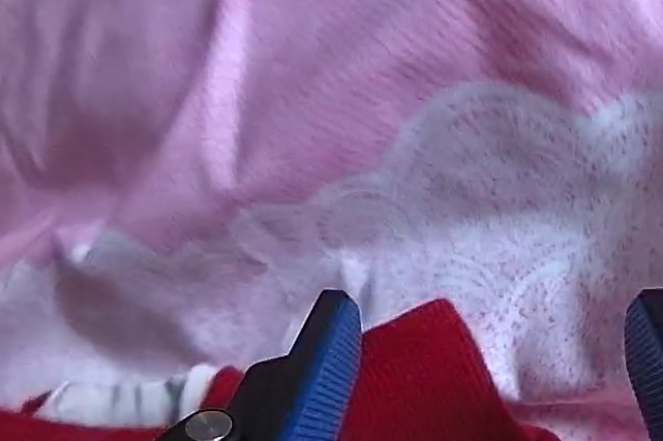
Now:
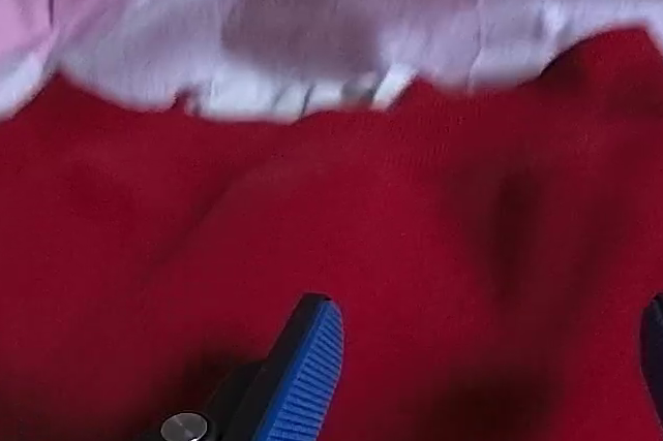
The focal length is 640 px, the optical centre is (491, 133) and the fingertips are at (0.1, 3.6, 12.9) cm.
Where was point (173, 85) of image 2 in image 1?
[25, 385]
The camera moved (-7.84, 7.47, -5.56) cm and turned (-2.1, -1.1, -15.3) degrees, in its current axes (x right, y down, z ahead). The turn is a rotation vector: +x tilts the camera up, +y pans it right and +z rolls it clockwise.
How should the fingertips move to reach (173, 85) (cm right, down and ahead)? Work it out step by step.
In image 1: (25, 385)
Lens distortion: too large to triangulate
Depth ≈ 28.6 cm
Right of the camera ≈ -15.6 cm
Down from the camera ≈ -2.4 cm
From the fingertips = (right, down, depth) − fingertips = (-15.6, -2.4, 28.6) − (0.1, 3.6, 12.9) = (-15.7, -6.0, 15.7) cm
Between the fingers? no
